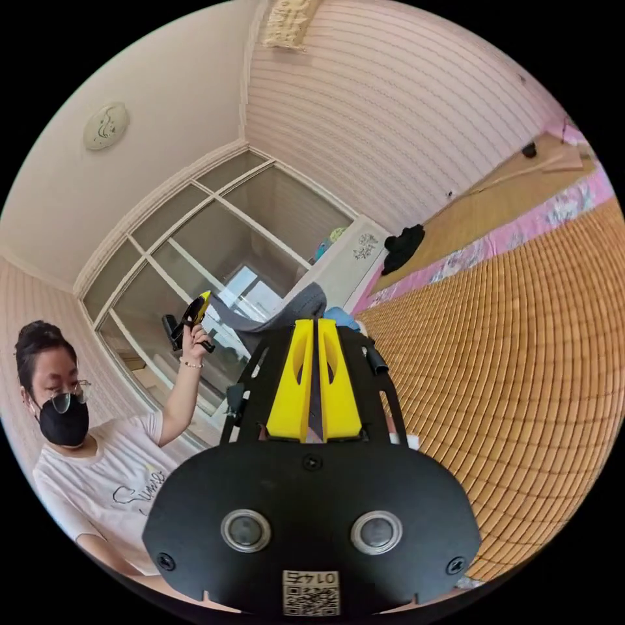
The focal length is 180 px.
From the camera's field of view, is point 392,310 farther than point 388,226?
No

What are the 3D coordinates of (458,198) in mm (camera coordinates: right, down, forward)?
(1036, -874, 898)

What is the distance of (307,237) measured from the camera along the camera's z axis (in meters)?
1.687

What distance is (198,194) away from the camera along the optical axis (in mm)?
1339

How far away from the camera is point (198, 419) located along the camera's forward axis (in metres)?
1.205

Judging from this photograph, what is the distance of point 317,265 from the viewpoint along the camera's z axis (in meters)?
1.428

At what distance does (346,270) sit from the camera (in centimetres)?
145.2

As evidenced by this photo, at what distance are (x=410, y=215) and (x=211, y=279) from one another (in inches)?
70.15

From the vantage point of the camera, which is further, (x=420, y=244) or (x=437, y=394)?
(x=420, y=244)

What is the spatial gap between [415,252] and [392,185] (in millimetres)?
693

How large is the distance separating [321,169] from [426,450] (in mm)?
2131

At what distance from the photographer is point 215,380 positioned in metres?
1.329

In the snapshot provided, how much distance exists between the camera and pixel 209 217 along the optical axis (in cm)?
136.9

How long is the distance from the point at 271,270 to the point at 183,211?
3.489 ft

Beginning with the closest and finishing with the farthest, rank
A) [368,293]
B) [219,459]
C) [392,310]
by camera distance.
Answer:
[219,459]
[392,310]
[368,293]

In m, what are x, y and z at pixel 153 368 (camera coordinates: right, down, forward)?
(-1.267, 0.381, 1.075)

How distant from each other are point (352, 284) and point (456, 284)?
943mm

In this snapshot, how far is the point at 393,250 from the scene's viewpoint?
129.7cm

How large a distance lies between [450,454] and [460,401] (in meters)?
0.112

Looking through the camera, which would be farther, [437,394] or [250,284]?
[250,284]

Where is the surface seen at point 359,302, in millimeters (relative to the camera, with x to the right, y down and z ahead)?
(344, -133, 1384)

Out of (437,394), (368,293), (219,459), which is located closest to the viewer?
(219,459)

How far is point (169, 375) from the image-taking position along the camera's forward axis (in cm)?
114.1
